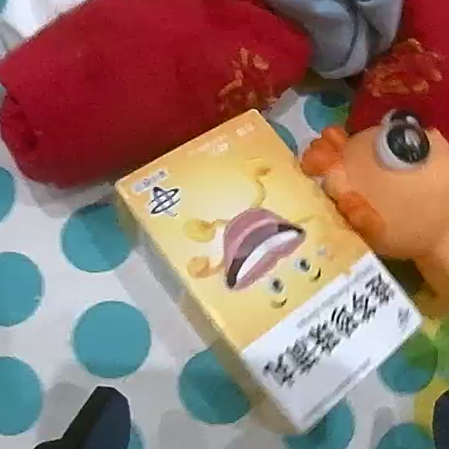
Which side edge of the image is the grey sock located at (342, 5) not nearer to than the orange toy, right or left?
right
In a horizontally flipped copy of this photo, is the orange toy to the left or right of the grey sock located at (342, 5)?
left
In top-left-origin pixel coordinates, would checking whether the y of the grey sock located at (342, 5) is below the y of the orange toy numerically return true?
yes
